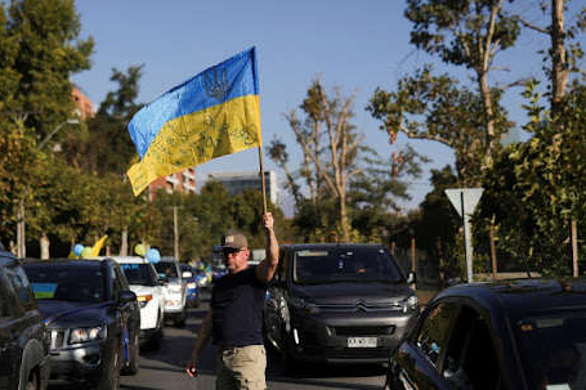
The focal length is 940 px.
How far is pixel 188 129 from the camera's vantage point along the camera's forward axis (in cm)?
891

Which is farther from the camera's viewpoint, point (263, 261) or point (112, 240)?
point (112, 240)

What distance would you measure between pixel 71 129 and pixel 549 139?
160 ft

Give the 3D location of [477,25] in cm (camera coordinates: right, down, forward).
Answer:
(603, -556, 3130)

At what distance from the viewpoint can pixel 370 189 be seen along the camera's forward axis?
70.6 m

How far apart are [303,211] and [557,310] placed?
53.8m

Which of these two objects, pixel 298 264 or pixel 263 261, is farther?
pixel 298 264

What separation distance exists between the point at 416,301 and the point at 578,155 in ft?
10.3

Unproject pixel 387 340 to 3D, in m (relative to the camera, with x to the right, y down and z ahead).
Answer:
(1.26, 1.95, 12.63)

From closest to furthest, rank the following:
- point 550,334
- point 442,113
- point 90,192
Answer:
point 550,334 → point 442,113 → point 90,192

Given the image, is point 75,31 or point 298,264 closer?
point 298,264

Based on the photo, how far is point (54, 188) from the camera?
151 feet

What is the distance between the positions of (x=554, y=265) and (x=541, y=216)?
0.89 meters

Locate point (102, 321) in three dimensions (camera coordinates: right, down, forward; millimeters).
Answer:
(-2098, 1389, 10314)

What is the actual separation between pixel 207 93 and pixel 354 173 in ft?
132

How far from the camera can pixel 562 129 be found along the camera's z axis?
46.9 ft

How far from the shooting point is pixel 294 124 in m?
49.7

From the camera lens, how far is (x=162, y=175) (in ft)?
29.4

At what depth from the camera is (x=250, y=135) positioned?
8463mm

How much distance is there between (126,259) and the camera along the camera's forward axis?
17.8 meters

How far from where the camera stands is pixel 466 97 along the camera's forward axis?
30.5 metres

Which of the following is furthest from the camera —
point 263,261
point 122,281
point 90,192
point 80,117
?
point 80,117

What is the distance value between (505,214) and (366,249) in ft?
9.84
